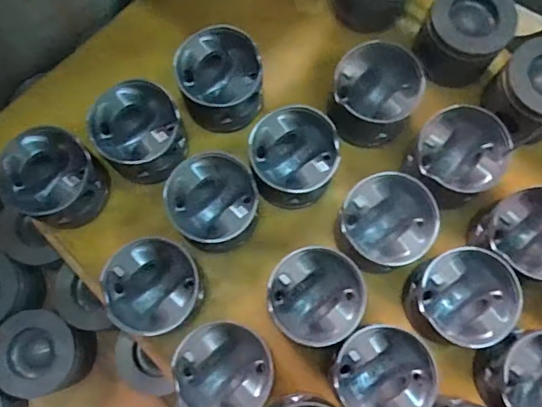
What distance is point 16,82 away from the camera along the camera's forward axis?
58.8 cm

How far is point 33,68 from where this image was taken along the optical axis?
1.939 ft

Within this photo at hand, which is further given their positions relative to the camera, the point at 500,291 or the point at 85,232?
the point at 85,232

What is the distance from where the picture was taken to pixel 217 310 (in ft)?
1.747

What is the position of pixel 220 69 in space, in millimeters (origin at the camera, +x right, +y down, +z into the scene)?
(-55, -146, 558)

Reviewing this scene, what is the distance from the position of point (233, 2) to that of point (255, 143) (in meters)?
0.198

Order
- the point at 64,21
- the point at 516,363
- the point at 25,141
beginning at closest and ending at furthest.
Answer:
the point at 516,363 < the point at 25,141 < the point at 64,21

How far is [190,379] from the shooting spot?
1.559 feet

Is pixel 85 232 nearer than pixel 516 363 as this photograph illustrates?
No

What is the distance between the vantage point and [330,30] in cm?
60.6

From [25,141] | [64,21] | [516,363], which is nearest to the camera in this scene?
[516,363]

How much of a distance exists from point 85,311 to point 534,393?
0.463 m

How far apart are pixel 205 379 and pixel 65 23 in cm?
42.3

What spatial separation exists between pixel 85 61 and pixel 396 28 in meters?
0.376

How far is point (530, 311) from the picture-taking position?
0.537 meters

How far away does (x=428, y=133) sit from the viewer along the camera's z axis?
0.506 meters

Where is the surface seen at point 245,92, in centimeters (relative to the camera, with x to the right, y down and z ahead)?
(-2.6, -11.3, 52.4)

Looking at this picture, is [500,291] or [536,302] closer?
[500,291]

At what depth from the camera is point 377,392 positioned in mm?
484

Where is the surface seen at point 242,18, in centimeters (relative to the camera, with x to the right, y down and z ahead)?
(-3.3, -21.6, 59.8)

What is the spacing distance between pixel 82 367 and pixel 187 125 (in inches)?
11.69

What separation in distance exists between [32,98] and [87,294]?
0.243m

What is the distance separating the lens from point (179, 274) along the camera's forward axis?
524mm
